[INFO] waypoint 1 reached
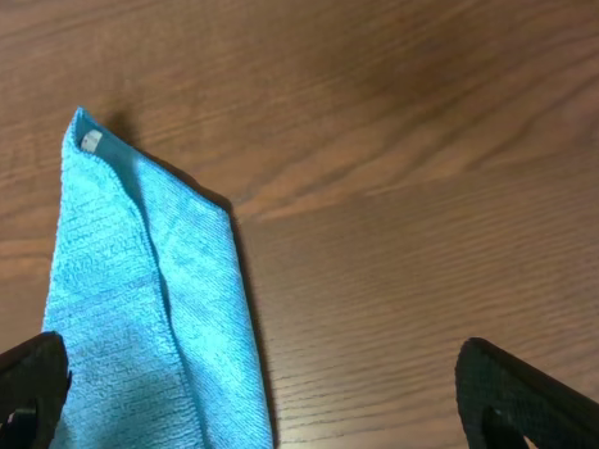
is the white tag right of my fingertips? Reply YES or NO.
NO
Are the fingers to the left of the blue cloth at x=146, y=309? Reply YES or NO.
NO
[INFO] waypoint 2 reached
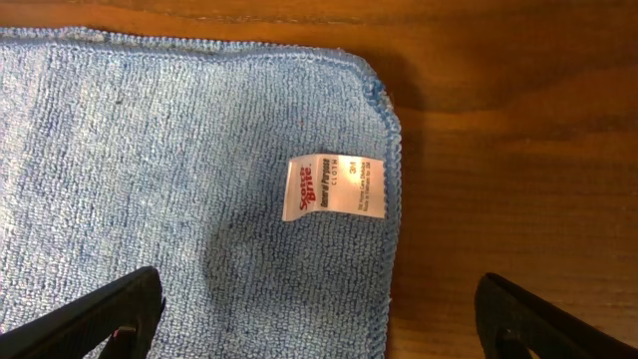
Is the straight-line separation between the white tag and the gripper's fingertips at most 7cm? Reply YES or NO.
YES
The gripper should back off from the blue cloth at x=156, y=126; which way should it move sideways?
Right
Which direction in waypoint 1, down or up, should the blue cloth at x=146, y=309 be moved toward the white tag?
Up
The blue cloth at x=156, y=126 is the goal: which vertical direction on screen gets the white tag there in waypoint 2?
Up
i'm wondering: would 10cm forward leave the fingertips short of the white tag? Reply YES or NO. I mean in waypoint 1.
YES
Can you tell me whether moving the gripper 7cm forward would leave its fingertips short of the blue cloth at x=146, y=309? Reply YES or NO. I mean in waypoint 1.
YES
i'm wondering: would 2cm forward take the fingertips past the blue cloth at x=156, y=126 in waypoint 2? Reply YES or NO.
NO
